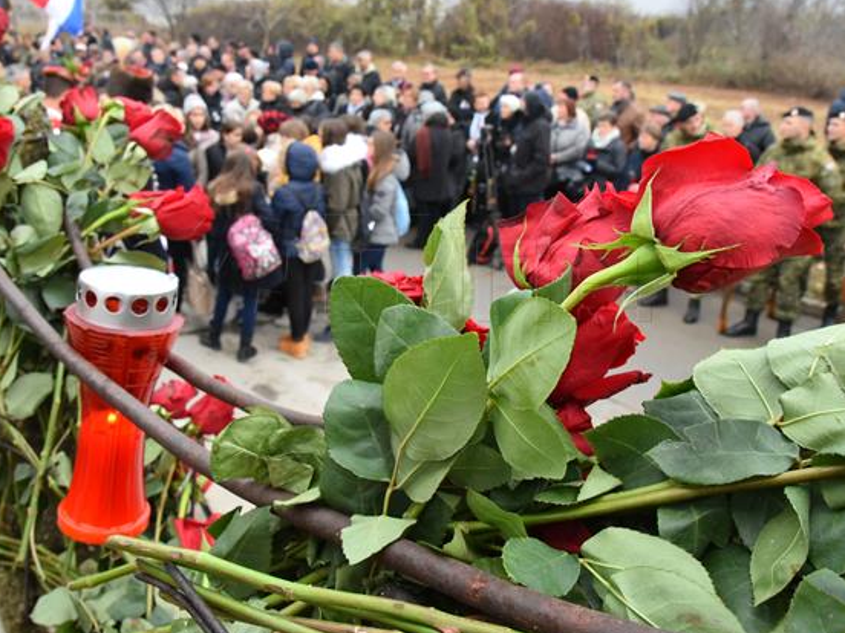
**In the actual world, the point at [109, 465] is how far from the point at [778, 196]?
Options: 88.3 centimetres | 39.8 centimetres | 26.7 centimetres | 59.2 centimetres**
59.2 centimetres

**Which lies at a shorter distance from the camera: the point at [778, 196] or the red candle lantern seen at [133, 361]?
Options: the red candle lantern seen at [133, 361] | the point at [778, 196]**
the point at [778, 196]

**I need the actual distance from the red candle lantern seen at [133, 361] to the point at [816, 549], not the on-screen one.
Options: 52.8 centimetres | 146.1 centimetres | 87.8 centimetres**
52.8 centimetres

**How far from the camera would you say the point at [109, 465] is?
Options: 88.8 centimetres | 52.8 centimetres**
88.8 centimetres

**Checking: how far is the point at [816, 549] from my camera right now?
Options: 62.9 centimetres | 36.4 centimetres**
62.9 centimetres

